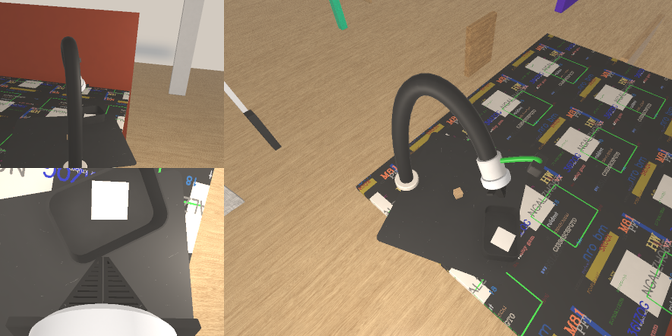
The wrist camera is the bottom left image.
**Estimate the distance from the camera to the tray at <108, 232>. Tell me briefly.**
Roughly 31.6 cm.

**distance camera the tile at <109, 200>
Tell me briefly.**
29.9 cm from the camera.

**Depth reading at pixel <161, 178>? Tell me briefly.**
I'd estimate 32.1 cm.

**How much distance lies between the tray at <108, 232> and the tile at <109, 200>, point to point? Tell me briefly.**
It's about 5.5 cm.

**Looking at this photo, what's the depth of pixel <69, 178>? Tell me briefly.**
It's about 27.8 cm away.

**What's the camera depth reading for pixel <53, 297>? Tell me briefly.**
32.4 cm.

